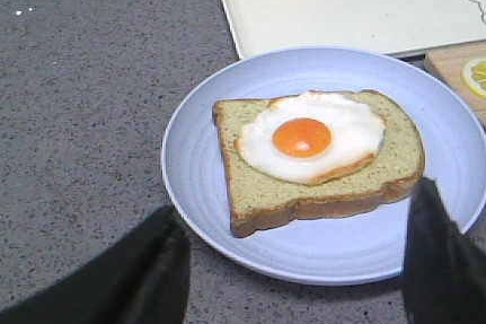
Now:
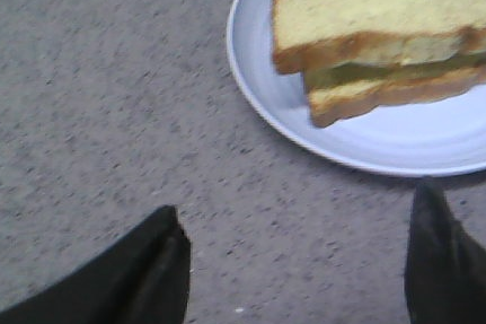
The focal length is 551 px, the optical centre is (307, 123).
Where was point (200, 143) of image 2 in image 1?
hidden
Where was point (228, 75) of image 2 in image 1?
[157, 184]
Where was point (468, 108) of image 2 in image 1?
[375, 225]
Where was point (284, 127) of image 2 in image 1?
[206, 235]
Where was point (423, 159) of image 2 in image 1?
[331, 271]
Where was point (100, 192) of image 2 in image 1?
[13, 295]
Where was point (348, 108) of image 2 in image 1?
[268, 220]
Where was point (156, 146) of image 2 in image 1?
[76, 250]
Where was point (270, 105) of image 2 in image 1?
[192, 214]
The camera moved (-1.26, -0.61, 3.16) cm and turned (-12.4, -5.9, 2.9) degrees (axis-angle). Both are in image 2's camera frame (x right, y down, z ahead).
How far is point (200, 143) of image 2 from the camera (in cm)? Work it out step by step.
Match in image 1: hidden, so can't triangulate
Depth ≈ 33.8 cm
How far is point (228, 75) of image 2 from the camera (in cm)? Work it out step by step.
Match in image 1: (157, 184)
Lens distortion: small
Without the rotation = (157, 184) rotated by (12.4, 5.9, -2.9) degrees = (217, 70)
Parallax in x = 217 - 228 = -11 px
Pixels from centre = 217 - 307 = -90 px
Depth = (focal length · move right - pixels from centre · move ahead) / parallax = (551 · (-1.26) - (-90) · 3.16) / (-11) = (-694.26 - (-284.4)) / (-11) = -409.86 / (-11) = 37.3 cm
